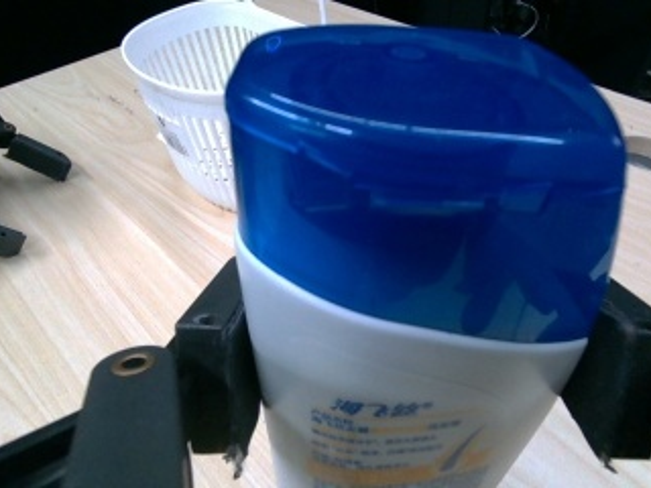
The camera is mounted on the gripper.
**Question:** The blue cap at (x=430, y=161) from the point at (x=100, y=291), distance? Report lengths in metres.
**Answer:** 0.295

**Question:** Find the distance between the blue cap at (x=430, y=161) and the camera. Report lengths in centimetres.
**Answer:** 4.7

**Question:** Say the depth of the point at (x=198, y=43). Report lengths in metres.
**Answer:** 0.360

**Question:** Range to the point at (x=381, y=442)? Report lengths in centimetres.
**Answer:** 7.0

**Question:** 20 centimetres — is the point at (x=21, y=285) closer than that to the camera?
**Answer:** no

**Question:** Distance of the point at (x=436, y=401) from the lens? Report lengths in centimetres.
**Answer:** 6.4

